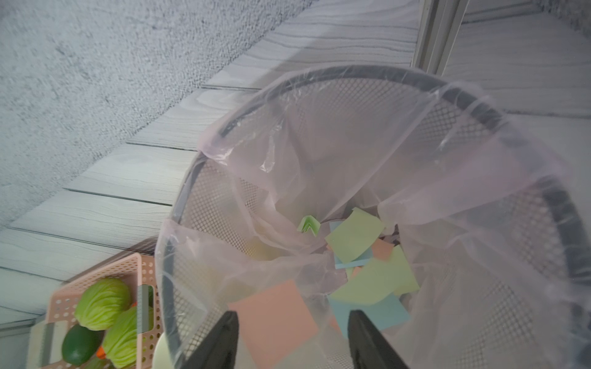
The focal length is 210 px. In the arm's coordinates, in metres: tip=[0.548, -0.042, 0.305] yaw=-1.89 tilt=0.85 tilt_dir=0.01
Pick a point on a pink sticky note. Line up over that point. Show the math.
Pink sticky note: pixel (278, 324)
Where the gripper would land: (346, 281)
Error right in the image ≈ -0.050 m
Error up in the image ≈ -0.029 m
Image right, in the arm's axes = (cos(yaw), sin(yaw)) = (cos(-1.89), sin(-1.89)) = (-0.314, -0.949)
Image up, in the arm's axes = (-sin(yaw), cos(yaw)) = (0.949, -0.314)
Move = error right * image right + error up * image up = -0.050 * (-0.314, -0.949) + (-0.029) * (0.949, -0.314) = (-0.012, 0.057) m
Target = tip + move = (0.548, -0.042) + (-0.012, 0.057) = (0.536, 0.015) m
Distance to move = sqrt((-0.012)^2 + 0.057^2) = 0.058 m
Lined up already (within 0.02 m)? 0.058 >= 0.02, so no
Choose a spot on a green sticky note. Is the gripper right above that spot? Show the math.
Green sticky note: pixel (354, 236)
Where the gripper would land: (346, 281)
Error right in the image ≈ 0.014 m
Error up in the image ≈ 0.055 m
Image right, in the arm's axes = (cos(yaw), sin(yaw)) = (cos(-1.89), sin(-1.89)) = (-0.314, -0.949)
Image up, in the arm's axes = (-sin(yaw), cos(yaw)) = (0.949, -0.314)
Move = error right * image right + error up * image up = 0.014 * (-0.314, -0.949) + 0.055 * (0.949, -0.314) = (0.048, -0.031) m
Target = tip + move = (0.548, -0.042) + (0.048, -0.031) = (0.596, -0.073) m
Distance to move = sqrt(0.048^2 + (-0.031)^2) = 0.057 m
Lined up (within 0.02 m)? 0.057 >= 0.02, so no
